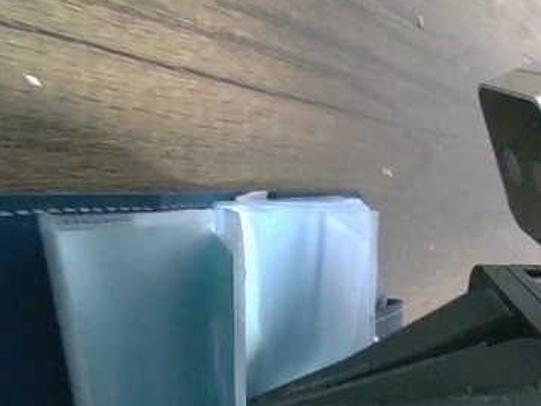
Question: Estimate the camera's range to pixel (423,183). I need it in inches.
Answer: 10.7 in

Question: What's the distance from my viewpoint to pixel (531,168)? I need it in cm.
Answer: 13.4 cm

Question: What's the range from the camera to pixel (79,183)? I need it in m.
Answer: 0.124 m

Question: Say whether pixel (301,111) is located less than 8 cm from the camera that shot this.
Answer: no

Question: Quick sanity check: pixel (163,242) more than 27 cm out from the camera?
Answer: no

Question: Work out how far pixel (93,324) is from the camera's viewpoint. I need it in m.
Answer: 0.116 m

